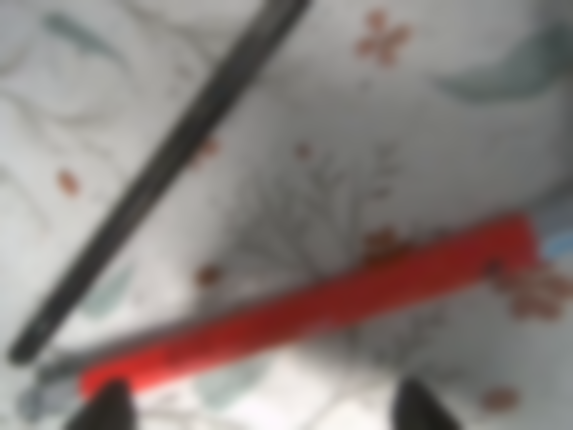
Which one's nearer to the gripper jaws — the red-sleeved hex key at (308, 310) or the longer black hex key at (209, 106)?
the red-sleeved hex key
